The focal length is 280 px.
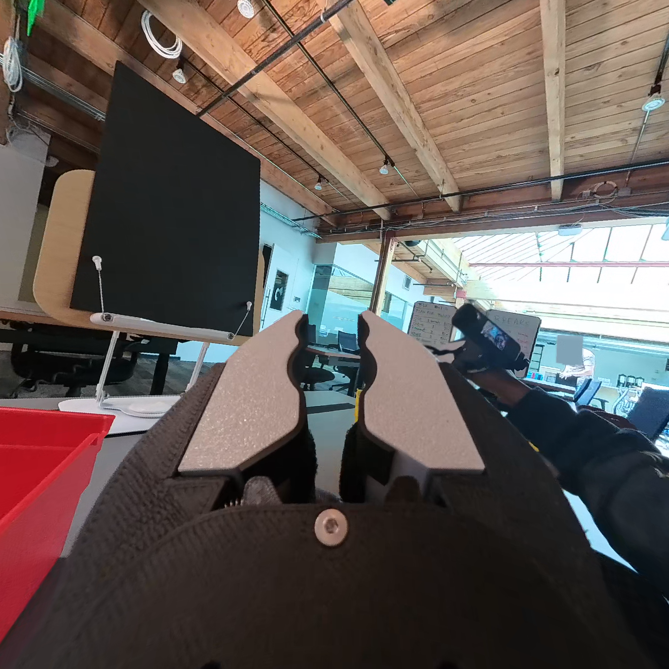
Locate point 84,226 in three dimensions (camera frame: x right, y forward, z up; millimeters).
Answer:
(-362, 406, 156)

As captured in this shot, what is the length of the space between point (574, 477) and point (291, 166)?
5.263 metres

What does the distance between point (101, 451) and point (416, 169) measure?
15.318 ft

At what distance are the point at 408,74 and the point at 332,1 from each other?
99.4 centimetres

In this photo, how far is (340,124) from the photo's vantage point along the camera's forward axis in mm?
3469

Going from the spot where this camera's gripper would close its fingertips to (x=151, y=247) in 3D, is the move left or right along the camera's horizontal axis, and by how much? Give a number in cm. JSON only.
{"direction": "left", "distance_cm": 30.4}

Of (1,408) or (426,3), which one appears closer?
(1,408)

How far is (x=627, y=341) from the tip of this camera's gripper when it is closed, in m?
6.642

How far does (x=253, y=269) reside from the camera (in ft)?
2.008

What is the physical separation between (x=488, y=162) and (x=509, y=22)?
1652 millimetres

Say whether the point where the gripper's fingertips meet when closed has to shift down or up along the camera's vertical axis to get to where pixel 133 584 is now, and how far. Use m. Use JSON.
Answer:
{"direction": "down", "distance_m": 0.048}

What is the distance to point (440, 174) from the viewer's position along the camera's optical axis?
3.656 meters

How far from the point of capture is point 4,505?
0.635ft

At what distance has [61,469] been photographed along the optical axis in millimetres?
150

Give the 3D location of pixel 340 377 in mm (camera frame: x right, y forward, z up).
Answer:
(108, 4979, -769)

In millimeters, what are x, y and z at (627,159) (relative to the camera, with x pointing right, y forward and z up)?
(3208, 3075, 1922)

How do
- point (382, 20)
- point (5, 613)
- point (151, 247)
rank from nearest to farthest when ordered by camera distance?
1. point (5, 613)
2. point (151, 247)
3. point (382, 20)

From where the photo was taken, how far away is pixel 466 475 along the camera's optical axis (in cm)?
6.2

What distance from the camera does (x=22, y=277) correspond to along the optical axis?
492.2 centimetres

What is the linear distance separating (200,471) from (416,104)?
3907 millimetres

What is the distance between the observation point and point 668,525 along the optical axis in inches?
10.83

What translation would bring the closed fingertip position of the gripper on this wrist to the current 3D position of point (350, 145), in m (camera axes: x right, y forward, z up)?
(0.220, 3.656, 2.549)

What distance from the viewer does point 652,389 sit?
5.790 feet

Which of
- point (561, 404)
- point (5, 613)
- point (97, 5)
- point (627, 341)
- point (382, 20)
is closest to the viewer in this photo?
point (5, 613)

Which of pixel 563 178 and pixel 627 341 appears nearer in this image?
pixel 563 178

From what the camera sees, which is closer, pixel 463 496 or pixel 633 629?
pixel 463 496

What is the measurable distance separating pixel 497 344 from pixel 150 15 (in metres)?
3.627
